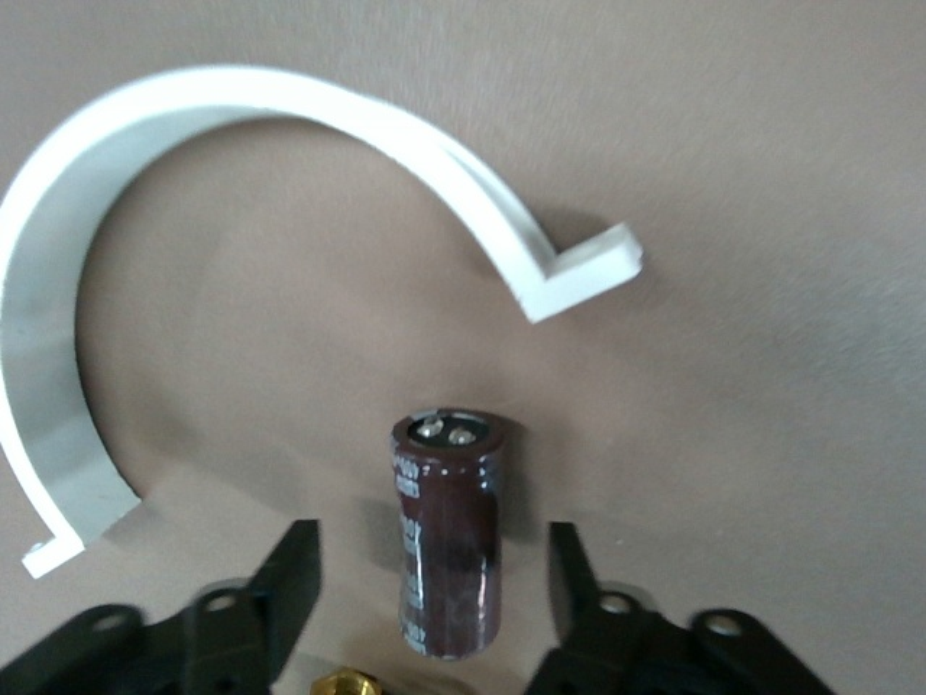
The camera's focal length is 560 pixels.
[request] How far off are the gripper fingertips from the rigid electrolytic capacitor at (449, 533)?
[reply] My estimate: 3.2 cm.
